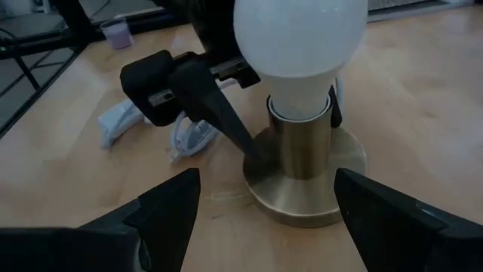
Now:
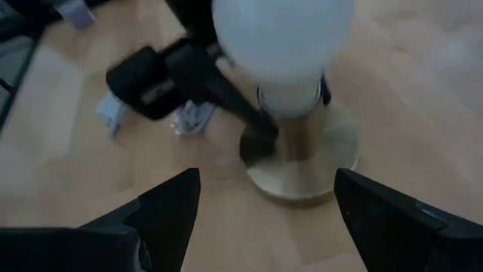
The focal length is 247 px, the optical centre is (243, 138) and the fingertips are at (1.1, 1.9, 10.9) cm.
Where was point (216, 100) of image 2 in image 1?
[212, 118]
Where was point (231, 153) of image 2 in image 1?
[229, 185]
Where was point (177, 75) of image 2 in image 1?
[178, 88]
